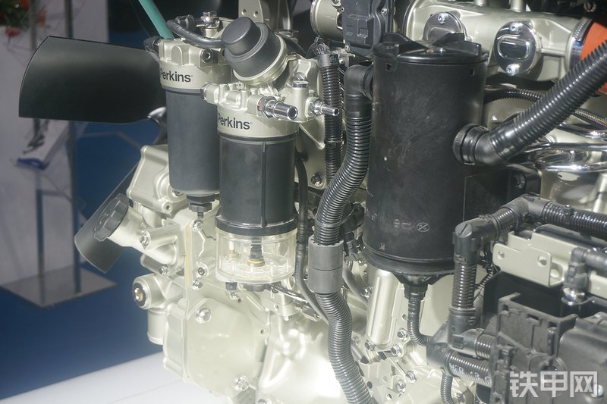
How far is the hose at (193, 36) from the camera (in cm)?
125.5
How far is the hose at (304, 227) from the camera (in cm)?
127.1
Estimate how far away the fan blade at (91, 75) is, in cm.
166.8
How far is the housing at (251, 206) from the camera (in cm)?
122.1
